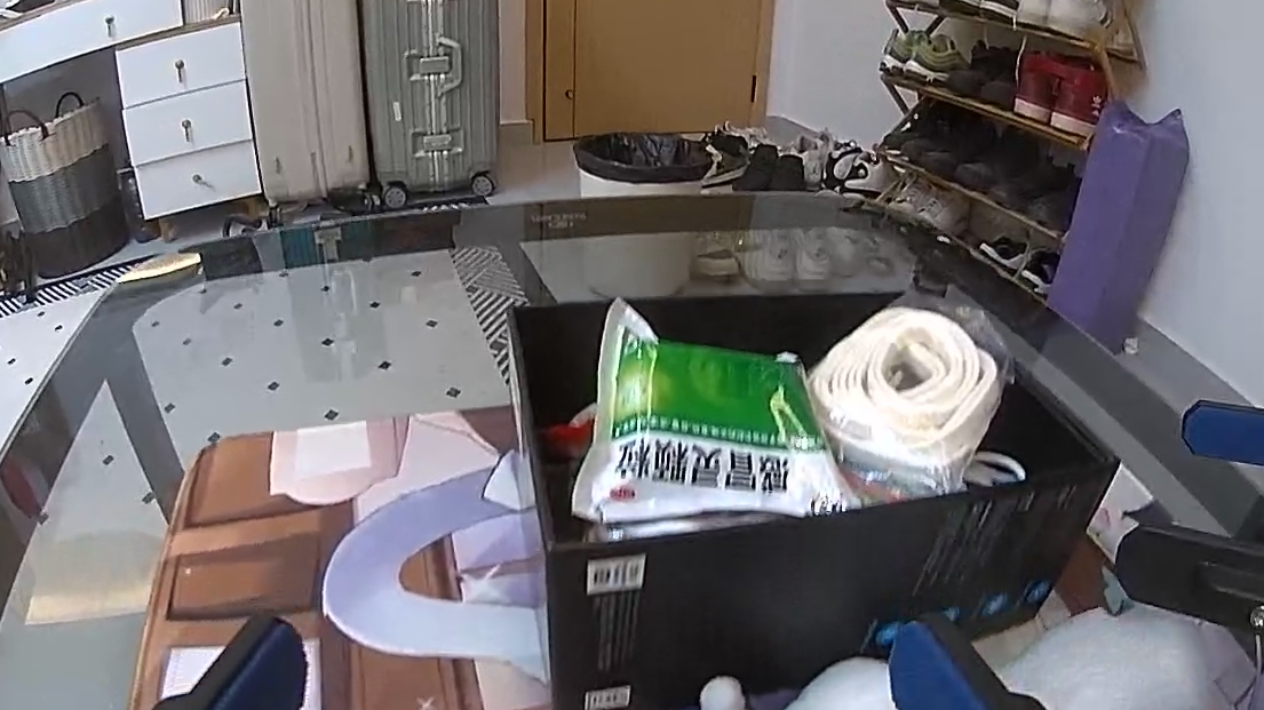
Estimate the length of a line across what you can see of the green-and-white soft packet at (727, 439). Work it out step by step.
Physical span: about 7.0 cm
Edges: (596, 415), (836, 460)
Span in pixels = sqrt((836 - 596)^2 + (460 - 415)^2) = 244 px
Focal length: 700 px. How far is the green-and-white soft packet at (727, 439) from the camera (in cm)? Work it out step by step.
Distance = focal length * physical span / span in pixels = 700 * 7.0 / 244 = 20.1 cm
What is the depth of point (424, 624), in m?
0.22
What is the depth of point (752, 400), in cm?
19.8
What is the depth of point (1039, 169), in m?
1.35
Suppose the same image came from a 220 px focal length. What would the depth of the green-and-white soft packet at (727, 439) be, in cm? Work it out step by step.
Distance = focal length * physical span / span in pixels = 220 * 7.0 / 244 = 6.3 cm
